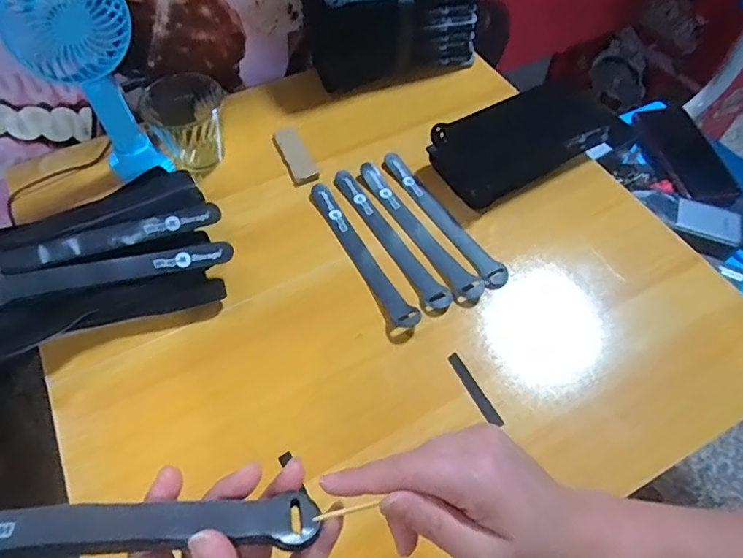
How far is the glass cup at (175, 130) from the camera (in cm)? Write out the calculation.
Opposite edges: (192, 72), (192, 174)
True size ≈ 11.5 cm
Apparent size = 174 - 72 = 102 px
Focal length ≈ 500 px
Depth = focal length * true size / apparent size = 500 * 11.5 / 102 = 56.4 cm
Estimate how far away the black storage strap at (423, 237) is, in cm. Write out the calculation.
Opposite edges: (360, 171), (478, 298)
True size ≈ 17.7 cm
Apparent size = sqrt((478 - 360)^2 + (298 - 171)^2) = 173 px
Depth = focal length * true size / apparent size = 500 * 17.7 / 173 = 51.2 cm
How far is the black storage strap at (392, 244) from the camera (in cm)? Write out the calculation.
Opposite edges: (335, 178), (445, 309)
True size ≈ 17.5 cm
Apparent size = sqrt((445 - 335)^2 + (309 - 178)^2) = 171 px
Depth = focal length * true size / apparent size = 500 * 17.5 / 171 = 51.2 cm
